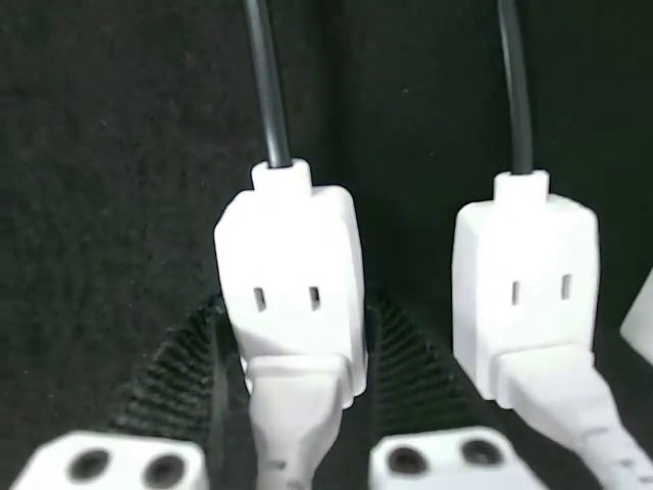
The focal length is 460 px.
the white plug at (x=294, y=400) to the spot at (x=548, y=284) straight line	65 millimeters.
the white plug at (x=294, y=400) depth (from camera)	100 millimeters.
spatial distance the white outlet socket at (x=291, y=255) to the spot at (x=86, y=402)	97 millimeters.
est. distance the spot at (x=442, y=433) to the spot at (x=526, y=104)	75 millimeters.
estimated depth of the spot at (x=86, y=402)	148 millimeters.
